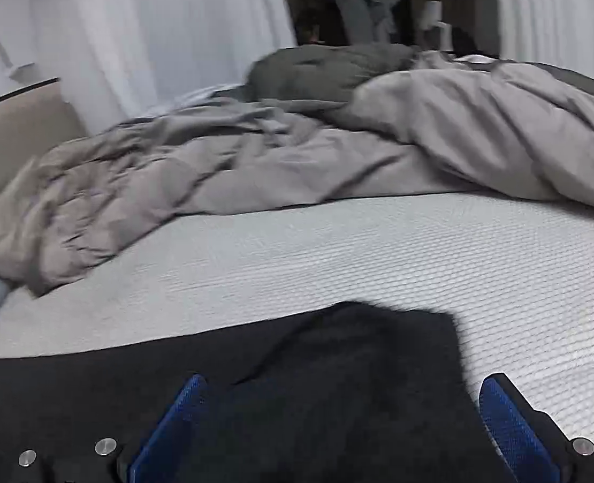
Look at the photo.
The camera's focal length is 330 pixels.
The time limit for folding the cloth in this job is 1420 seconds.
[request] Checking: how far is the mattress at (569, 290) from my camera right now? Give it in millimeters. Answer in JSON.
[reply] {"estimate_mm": 267}
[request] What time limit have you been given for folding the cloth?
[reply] I have been given a limit of 1420 seconds.
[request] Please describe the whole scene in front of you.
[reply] I'm looking across a bed with a white textured surface, and dark fabric is spread over the near part of it. Crumpled grey bedding is heaped along the far side. Behind it are pale curtains and a darker area with some items that are hard to make out.
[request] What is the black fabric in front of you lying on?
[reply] It is lying on a bed with a white textured surface.
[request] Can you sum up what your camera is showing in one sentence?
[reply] A piece of black fabric lies on a bed with a white textured cover, with rumpled grey bedding behind it and my blue-padded gripper fingers at the bottom edge.
